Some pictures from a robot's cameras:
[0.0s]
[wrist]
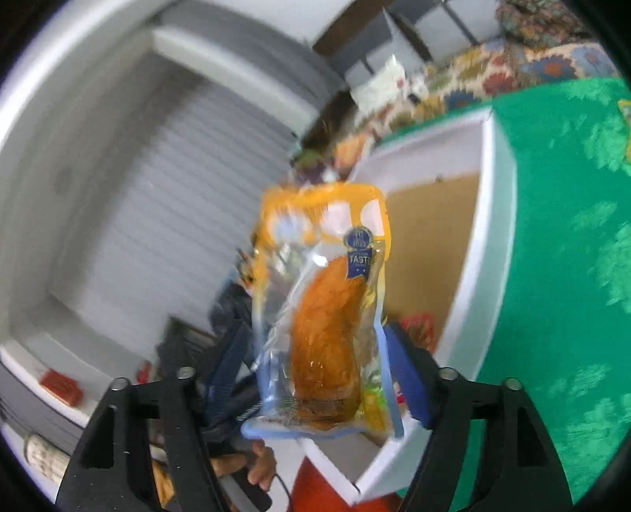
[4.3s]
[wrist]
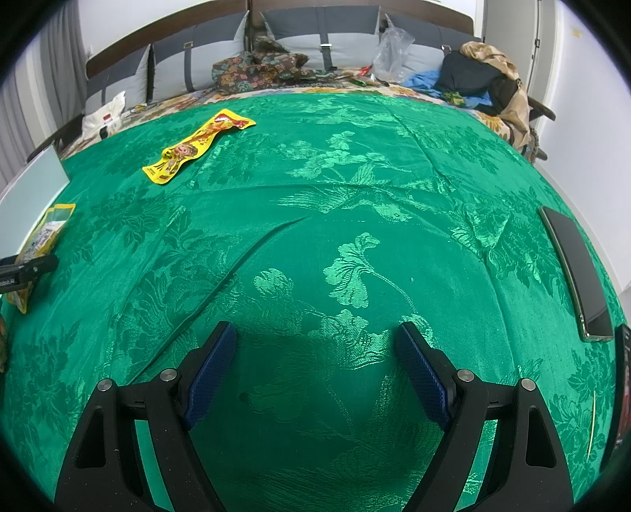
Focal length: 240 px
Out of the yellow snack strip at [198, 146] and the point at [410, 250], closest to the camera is the point at [410, 250].
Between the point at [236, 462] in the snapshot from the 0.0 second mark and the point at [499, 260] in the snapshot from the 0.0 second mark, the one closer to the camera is the point at [236, 462] in the snapshot from the 0.0 second mark.
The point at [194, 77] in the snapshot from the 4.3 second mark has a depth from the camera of 84.2 centimeters.
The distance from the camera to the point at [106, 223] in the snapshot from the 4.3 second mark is 18.6 centimeters.
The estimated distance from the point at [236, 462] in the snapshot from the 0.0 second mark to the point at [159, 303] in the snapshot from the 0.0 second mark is 327.3 centimeters.
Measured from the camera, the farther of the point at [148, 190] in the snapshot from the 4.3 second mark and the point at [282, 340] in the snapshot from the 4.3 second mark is the point at [148, 190] in the snapshot from the 4.3 second mark.
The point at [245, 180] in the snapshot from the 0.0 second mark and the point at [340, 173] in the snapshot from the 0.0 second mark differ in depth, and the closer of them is the point at [340, 173] in the snapshot from the 0.0 second mark.
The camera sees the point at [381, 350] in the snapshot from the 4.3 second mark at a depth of 11.4 centimeters.
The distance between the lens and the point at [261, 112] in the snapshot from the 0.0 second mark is 287.9 centimeters.
